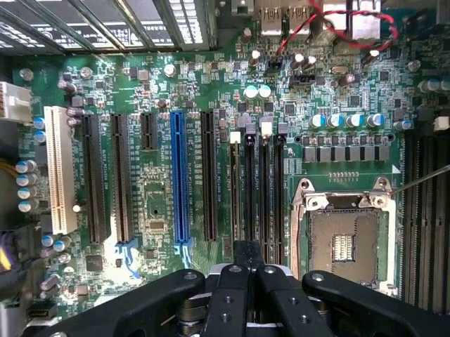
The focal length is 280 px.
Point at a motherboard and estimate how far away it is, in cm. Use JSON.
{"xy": [171, 156], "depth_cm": 19.8}
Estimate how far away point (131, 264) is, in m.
0.20
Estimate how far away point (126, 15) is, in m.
0.14
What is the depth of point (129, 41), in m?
0.18
